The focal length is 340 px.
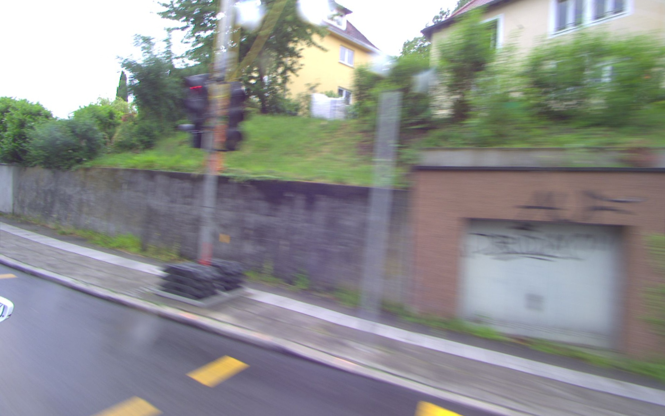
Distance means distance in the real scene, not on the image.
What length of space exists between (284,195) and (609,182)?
5200 mm

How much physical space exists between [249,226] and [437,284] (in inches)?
147

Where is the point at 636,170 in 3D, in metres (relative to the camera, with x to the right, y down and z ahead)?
(4.18, -0.63, 4.73)

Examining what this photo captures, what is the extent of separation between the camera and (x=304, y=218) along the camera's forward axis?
6.43 metres

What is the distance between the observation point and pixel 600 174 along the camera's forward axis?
16.1ft

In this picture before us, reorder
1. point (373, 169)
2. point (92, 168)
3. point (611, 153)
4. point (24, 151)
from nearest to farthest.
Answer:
point (611, 153) → point (373, 169) → point (92, 168) → point (24, 151)

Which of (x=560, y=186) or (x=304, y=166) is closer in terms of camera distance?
(x=560, y=186)

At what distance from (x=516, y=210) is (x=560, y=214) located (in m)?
0.57

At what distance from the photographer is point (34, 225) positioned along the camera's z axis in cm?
1036

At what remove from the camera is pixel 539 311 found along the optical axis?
17.5 ft

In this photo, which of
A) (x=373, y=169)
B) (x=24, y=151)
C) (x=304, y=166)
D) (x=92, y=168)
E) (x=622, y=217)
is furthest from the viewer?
(x=24, y=151)

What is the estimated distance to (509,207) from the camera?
5235 millimetres

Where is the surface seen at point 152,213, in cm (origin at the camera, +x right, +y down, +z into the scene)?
(-425, -10, 803)

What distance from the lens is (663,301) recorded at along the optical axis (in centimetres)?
466

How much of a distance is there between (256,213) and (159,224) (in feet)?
8.87

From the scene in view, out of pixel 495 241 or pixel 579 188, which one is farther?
pixel 495 241

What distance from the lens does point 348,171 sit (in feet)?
22.2

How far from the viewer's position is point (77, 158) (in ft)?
31.9

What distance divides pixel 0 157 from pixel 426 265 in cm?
1447

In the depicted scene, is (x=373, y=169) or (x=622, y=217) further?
(x=373, y=169)

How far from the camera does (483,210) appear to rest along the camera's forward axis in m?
5.34

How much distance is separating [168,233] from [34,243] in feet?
10.1

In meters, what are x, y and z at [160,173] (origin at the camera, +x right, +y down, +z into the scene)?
(-4.04, -1.00, 7.98)
